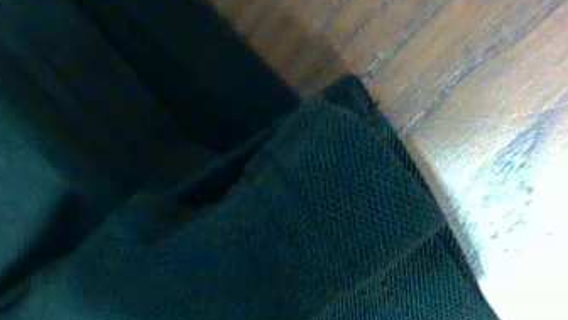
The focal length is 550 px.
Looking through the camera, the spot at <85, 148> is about 12.9 centimeters away.
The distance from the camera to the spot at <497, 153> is 12.7 centimeters.
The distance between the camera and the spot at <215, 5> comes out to 12.2 centimeters.
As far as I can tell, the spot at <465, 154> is 12.7 centimeters from the camera.
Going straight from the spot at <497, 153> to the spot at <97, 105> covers 9.1 centimeters.
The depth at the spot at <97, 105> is 12.9 centimeters.
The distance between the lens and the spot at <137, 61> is 12.6 centimeters.
